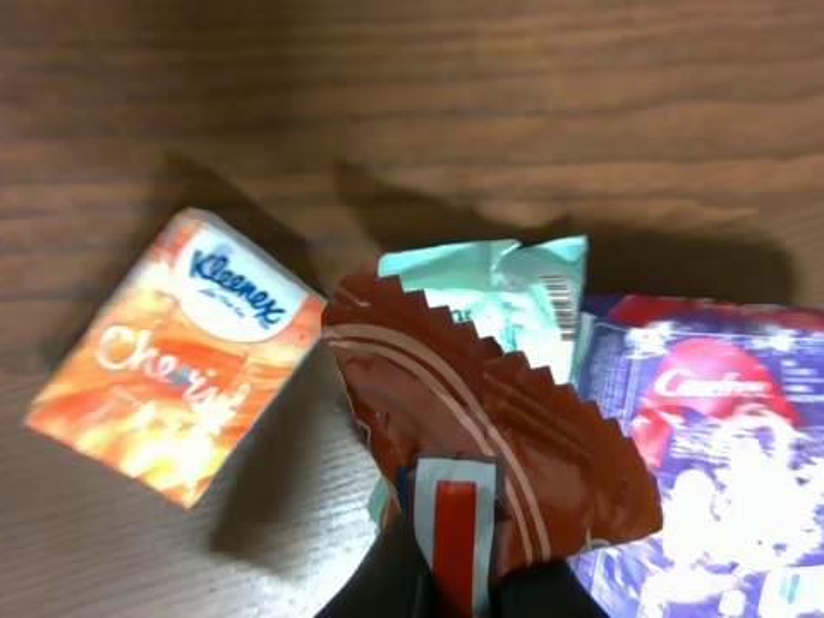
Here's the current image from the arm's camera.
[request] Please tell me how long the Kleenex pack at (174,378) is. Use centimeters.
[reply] 7.5 cm.
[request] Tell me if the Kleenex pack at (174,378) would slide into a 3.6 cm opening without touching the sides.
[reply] Nope.
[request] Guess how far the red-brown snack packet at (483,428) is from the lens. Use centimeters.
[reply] 8.0 cm.
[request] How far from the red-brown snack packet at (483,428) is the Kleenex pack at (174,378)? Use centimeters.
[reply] 11.3 cm.
